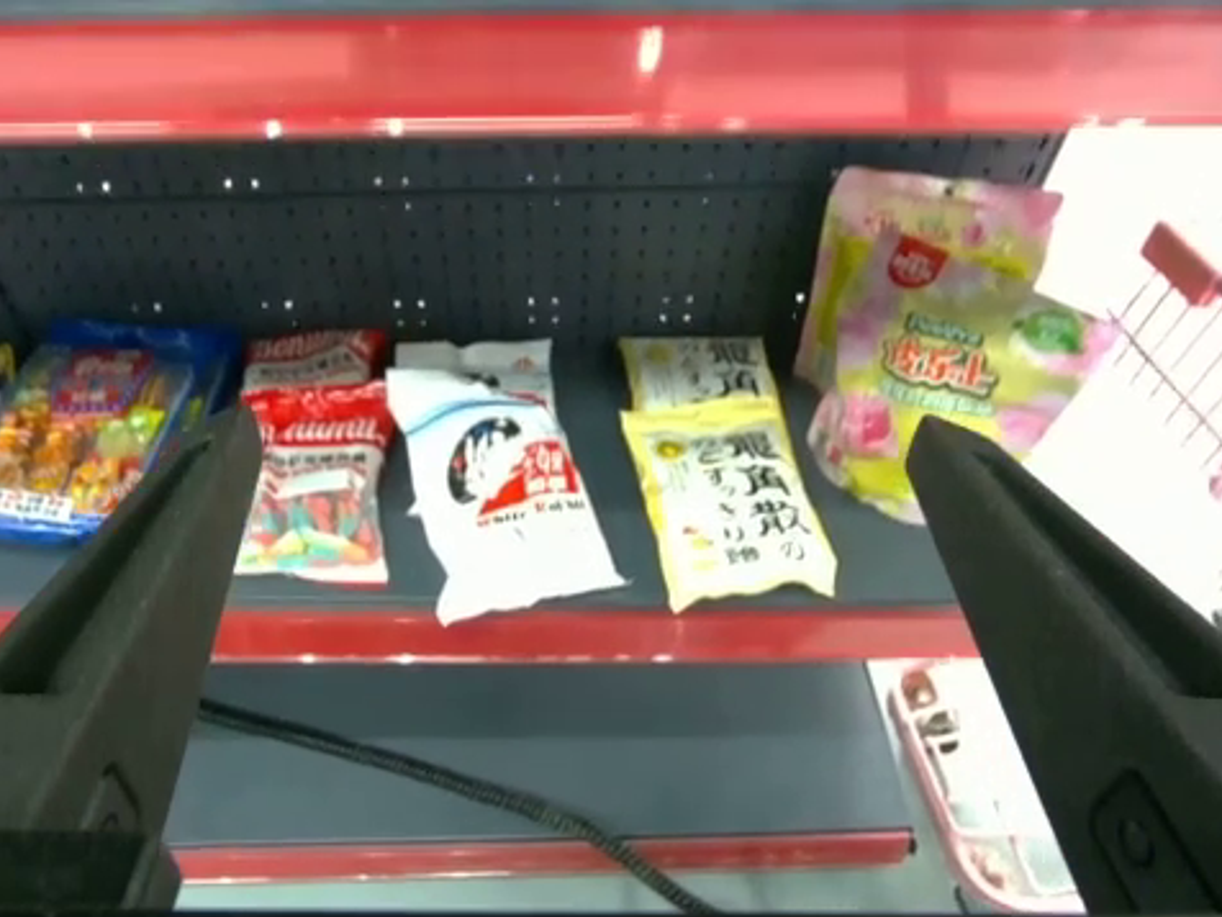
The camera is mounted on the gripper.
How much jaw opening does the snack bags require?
11.6 cm
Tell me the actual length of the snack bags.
17.0 cm
